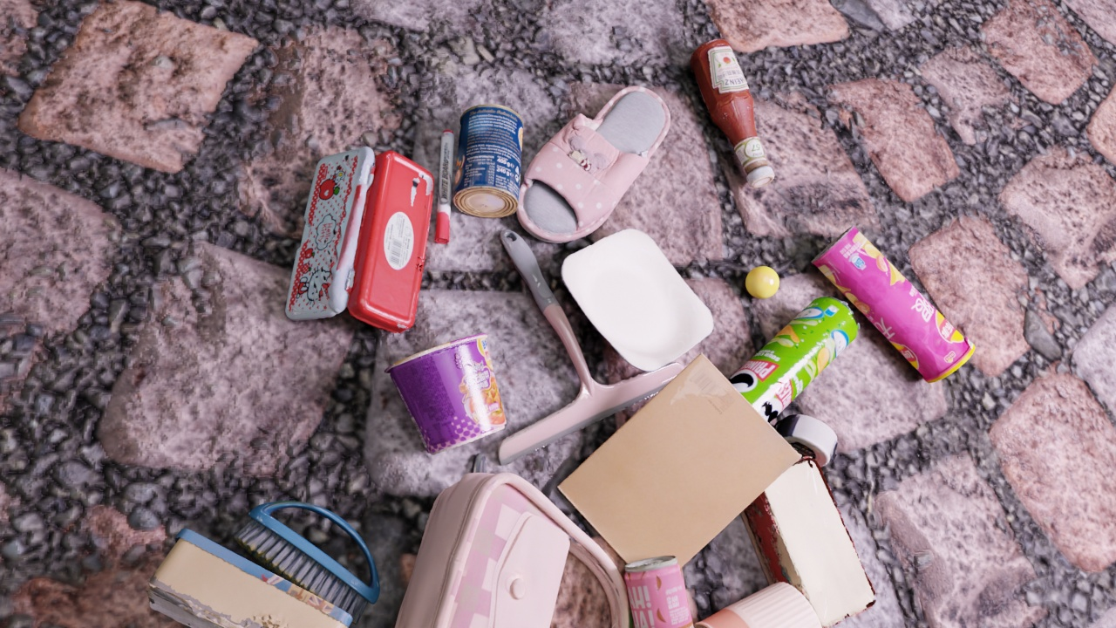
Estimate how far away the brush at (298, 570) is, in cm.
74.4
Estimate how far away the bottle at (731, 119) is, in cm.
105.3
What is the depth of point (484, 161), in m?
0.886
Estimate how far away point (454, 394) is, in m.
0.757
